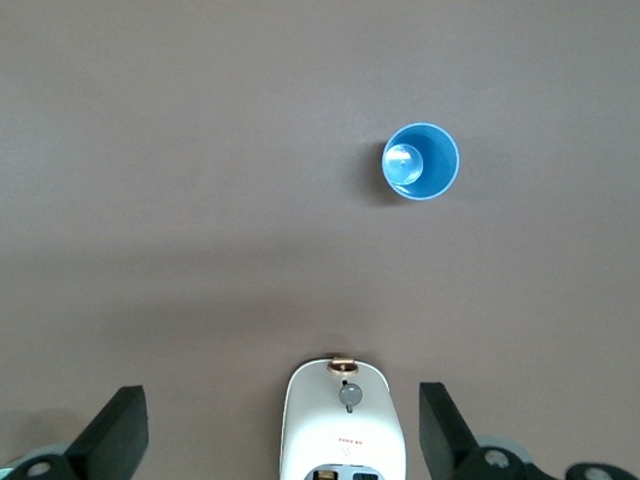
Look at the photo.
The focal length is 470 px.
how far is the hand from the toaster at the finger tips 34.7 cm.
